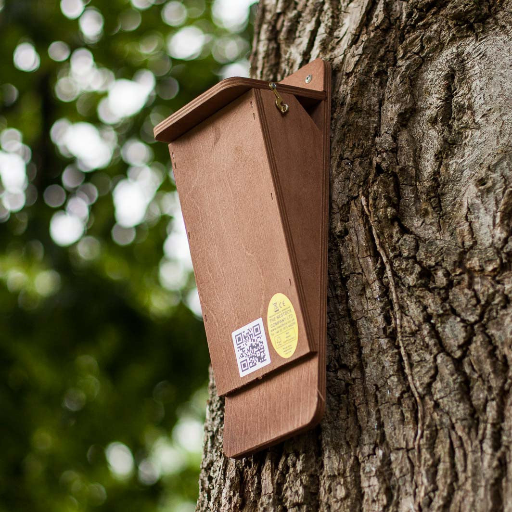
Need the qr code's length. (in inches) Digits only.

2.0

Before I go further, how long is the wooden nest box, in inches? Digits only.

14.3

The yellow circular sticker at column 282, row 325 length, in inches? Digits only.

2.4

